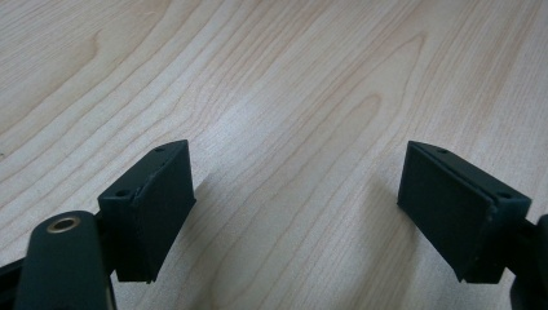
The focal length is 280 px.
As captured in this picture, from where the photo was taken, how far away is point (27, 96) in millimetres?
123

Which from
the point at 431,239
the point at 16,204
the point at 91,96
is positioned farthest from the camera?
the point at 91,96

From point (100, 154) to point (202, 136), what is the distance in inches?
1.61

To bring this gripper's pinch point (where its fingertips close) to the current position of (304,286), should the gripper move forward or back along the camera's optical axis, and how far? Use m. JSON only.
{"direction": "back", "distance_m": 0.022}

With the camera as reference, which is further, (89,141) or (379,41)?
(379,41)

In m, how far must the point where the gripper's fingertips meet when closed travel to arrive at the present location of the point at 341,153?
0.02

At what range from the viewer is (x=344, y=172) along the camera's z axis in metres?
0.11

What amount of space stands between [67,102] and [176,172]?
0.261ft

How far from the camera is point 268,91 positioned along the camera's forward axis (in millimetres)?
125

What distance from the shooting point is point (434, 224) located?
7.4 cm

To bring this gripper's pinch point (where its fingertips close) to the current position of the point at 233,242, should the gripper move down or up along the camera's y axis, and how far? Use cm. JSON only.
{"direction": "down", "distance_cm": 2.4}

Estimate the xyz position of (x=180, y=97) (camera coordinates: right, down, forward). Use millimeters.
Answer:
(-41, -25, 123)

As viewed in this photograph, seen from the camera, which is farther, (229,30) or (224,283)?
(229,30)

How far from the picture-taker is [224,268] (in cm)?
9.3

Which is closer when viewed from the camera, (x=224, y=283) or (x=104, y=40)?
(x=224, y=283)

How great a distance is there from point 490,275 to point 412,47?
111 millimetres

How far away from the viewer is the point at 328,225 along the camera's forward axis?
0.10 metres

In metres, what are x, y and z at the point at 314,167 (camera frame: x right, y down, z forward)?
(0.016, 0.005, 0.109)

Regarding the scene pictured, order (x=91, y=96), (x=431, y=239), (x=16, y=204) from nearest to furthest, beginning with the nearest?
(x=431, y=239) → (x=16, y=204) → (x=91, y=96)

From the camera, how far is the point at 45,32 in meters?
0.14

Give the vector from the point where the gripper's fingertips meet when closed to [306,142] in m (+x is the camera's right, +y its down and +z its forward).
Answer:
(0.003, -0.011, 0.001)

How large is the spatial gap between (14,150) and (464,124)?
0.609ft

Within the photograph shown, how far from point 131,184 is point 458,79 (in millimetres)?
141

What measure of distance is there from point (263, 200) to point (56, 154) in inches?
3.35

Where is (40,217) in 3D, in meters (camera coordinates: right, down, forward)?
(-0.083, 0.023, 0.100)

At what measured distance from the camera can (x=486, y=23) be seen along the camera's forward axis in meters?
0.14

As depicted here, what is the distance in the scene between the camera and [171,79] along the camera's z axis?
0.420ft
